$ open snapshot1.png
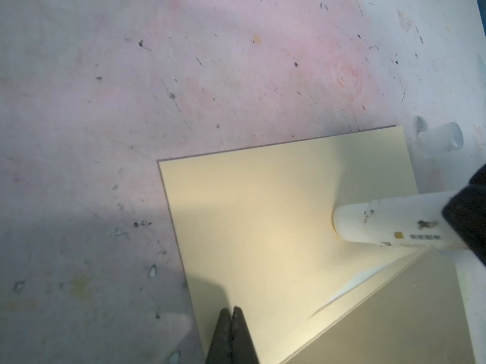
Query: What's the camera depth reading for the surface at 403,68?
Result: 23.7 centimeters
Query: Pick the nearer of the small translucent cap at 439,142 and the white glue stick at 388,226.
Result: the white glue stick
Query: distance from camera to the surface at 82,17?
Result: 9.1 centimeters
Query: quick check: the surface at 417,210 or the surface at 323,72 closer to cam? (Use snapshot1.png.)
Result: the surface at 417,210
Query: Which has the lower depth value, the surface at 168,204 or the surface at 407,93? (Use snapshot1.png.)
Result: the surface at 168,204
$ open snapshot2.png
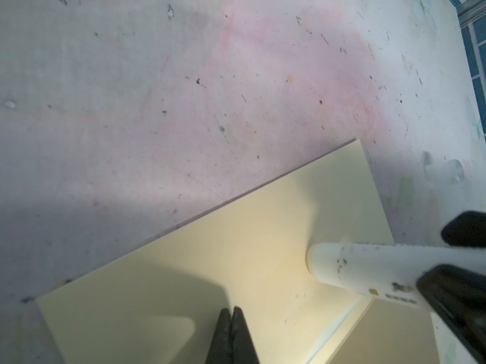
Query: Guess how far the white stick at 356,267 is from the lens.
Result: 10.4 centimeters
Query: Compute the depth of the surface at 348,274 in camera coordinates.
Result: 10.7 centimeters
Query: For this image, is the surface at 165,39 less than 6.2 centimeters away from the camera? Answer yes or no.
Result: no
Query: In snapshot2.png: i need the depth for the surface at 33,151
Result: 7.1 centimeters
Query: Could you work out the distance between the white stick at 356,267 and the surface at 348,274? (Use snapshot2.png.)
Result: 0.6 centimeters
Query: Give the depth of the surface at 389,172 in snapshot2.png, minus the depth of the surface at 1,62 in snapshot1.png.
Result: 13.5 centimeters
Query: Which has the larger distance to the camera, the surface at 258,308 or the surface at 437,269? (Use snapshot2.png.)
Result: the surface at 258,308
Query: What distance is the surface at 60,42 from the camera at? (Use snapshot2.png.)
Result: 8.3 centimeters
